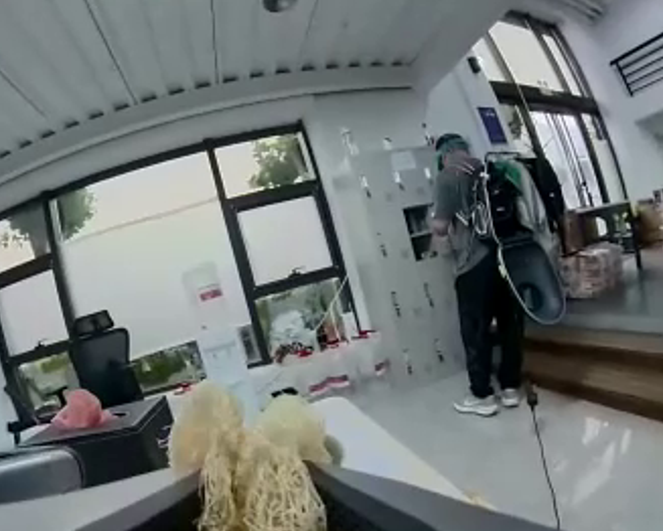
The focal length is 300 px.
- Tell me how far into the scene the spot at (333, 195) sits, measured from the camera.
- 9.3 feet
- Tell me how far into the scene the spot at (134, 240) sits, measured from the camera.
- 8.1 feet
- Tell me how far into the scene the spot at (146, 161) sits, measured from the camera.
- 8.5 feet
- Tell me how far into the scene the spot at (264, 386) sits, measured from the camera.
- 7.1 feet
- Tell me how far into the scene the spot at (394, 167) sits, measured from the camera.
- 8.0 feet
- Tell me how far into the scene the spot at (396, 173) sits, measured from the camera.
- 8.0 feet
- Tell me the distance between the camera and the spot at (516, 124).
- 12.9 feet
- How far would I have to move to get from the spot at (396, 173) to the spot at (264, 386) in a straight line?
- 6.4 feet
